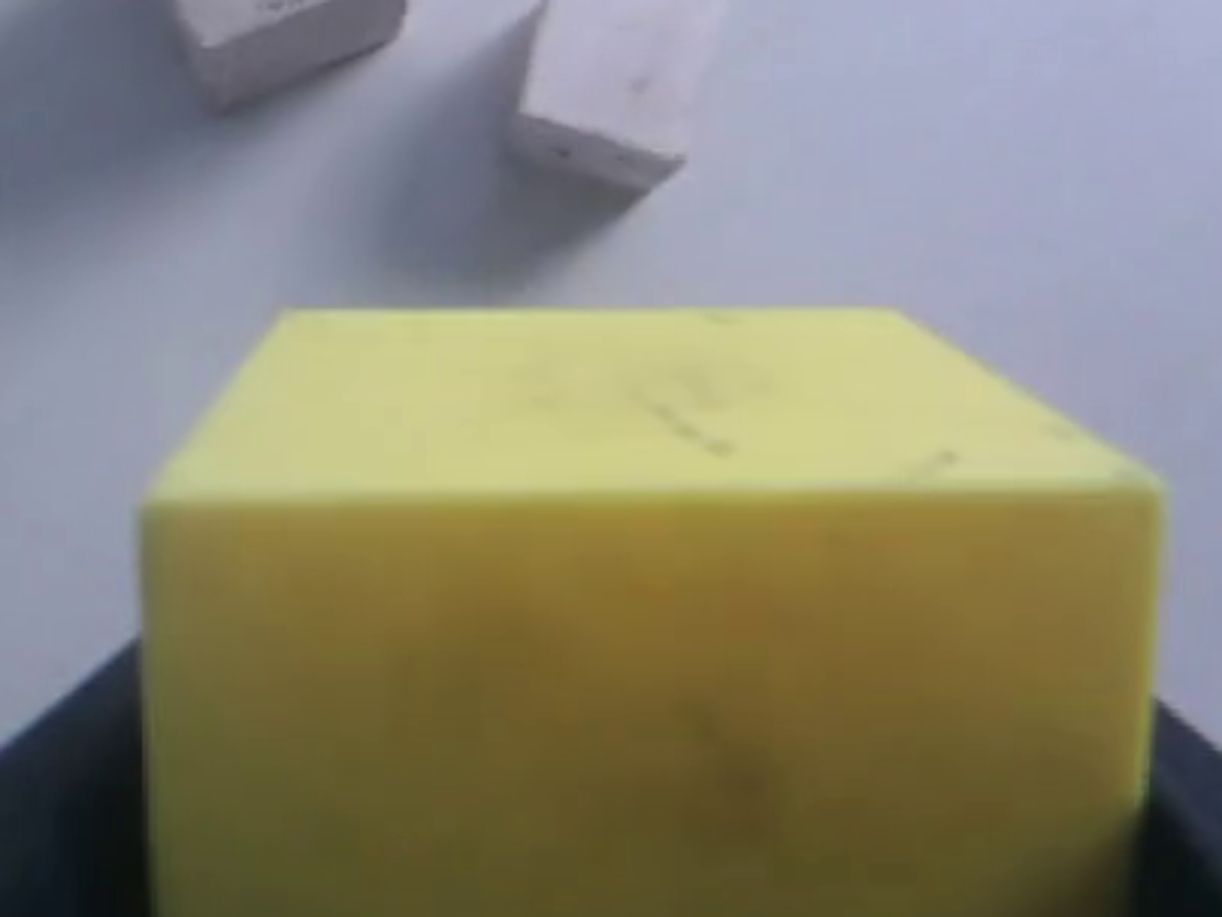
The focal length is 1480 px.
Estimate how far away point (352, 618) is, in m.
0.085
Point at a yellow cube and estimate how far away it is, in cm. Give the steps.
Position in the image: (648, 688)
Opposite edges: (149, 720), (1147, 720)
Size in the image = 1147 - 149 = 998 px
True size ≈ 5.9 cm
Depth = focal length × true size / size in the image = 1480 × 5.9 / 998 = 8.7 cm
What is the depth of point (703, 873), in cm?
9.0
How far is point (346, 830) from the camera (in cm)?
8.7
